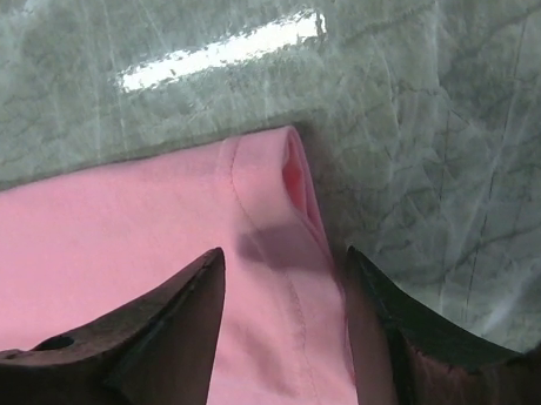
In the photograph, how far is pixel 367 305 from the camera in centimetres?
10.0

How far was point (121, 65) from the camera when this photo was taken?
153 millimetres

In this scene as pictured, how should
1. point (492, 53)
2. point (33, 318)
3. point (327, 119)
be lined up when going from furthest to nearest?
point (33, 318) → point (327, 119) → point (492, 53)

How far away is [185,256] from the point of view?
17.0cm

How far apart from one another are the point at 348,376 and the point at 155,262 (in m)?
0.082

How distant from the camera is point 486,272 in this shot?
0.134 metres

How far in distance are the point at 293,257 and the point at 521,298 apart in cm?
7.0

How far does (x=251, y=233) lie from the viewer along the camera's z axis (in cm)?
14.9

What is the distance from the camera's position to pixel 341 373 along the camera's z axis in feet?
0.526

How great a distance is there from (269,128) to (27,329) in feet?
0.549

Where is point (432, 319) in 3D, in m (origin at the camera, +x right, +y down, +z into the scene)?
(0.031, 0.023, 0.087)

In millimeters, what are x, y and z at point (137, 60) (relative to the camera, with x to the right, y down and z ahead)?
(-43, -45, 150)

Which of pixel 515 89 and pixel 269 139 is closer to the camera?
pixel 515 89

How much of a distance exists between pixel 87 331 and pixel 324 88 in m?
0.086

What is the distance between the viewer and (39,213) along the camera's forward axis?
0.189 metres

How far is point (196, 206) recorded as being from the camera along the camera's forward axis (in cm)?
15.3

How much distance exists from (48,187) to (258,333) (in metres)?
0.098

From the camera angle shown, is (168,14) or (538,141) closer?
(538,141)

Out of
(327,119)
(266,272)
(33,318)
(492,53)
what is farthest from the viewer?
(33,318)

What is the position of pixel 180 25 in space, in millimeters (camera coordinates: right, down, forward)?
(-27, -53, 140)

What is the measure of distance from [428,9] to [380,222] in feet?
0.201

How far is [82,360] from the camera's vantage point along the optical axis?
62 millimetres

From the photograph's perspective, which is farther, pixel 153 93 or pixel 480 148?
pixel 153 93
